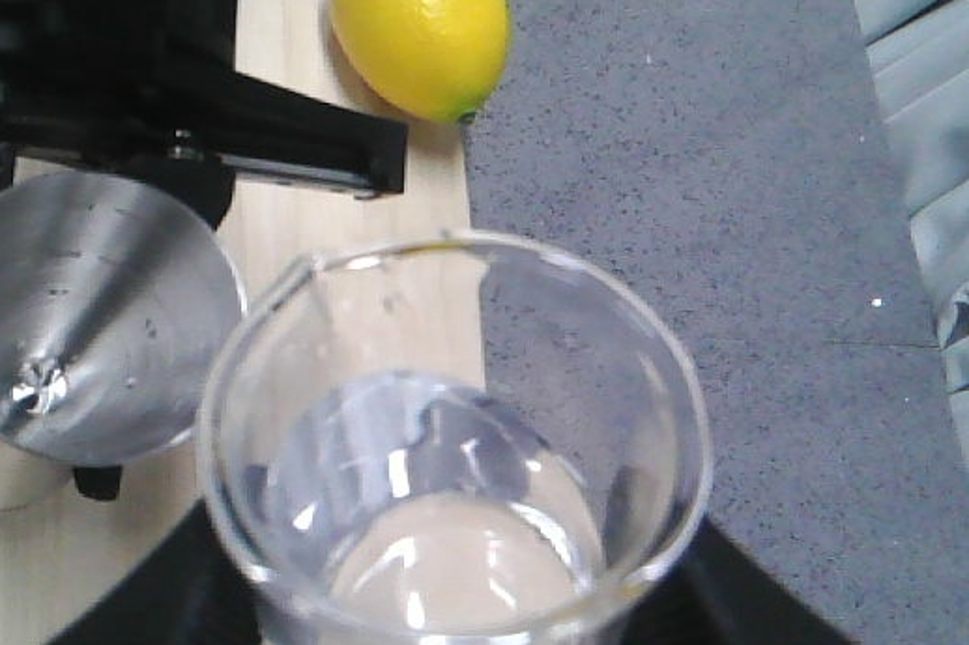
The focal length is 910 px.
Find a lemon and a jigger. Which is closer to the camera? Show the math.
Lemon: pixel (427, 38), depth: about 32.3 cm
Jigger: pixel (85, 300), depth: about 15.7 cm
Comparison: 15.7 < 32.3
Closer: jigger
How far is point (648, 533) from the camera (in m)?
0.094
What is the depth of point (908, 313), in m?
0.548
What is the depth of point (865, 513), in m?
0.479
